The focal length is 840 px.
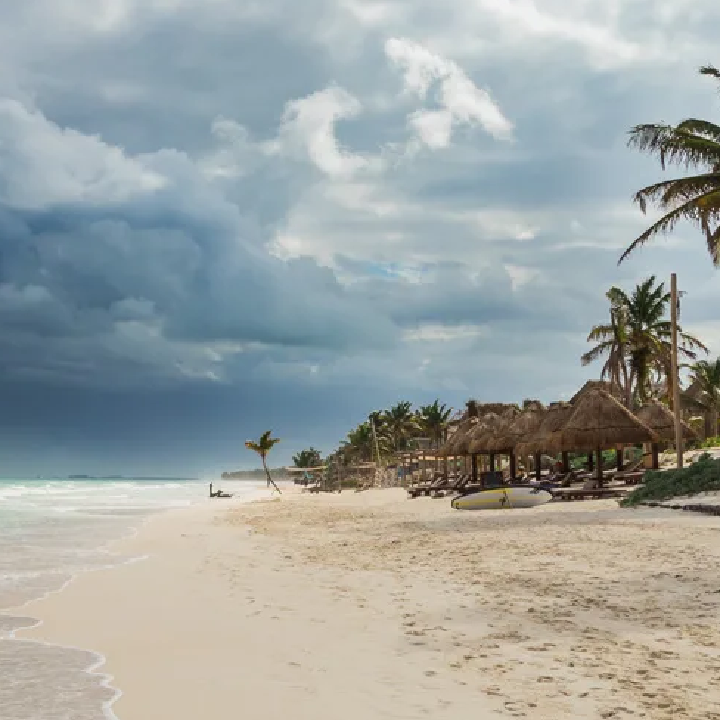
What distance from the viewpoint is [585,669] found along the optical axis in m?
6.04

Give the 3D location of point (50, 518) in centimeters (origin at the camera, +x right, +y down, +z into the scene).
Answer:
(-1201, 620, 3255)

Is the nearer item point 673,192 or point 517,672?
point 517,672

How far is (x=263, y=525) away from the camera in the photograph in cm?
2644

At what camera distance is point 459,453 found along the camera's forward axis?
3880cm

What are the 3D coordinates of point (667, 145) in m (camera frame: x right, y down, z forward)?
(8.49, -5.88, 23.64)

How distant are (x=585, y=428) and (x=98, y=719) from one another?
21.9 meters

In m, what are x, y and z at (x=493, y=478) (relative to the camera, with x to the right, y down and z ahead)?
(4.91, 4.40, 30.81)

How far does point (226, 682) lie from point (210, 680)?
6.9 inches

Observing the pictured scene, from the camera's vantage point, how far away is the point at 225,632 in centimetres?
822

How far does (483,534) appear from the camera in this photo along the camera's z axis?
16847 mm

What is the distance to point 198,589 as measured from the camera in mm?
11532

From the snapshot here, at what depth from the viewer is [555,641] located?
696 cm

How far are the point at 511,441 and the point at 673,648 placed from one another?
89.0ft

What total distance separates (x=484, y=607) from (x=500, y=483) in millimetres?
22100

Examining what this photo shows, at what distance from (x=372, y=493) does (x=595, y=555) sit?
134ft

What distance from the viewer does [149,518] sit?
112 ft

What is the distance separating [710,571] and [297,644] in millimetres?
5348

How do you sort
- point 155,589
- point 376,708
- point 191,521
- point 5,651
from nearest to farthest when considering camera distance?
point 376,708
point 5,651
point 155,589
point 191,521

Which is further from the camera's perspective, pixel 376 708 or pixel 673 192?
pixel 673 192

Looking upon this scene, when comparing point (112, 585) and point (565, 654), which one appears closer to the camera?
point (565, 654)

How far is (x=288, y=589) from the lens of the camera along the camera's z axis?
11.0 m

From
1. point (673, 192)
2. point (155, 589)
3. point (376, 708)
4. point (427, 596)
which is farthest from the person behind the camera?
point (673, 192)
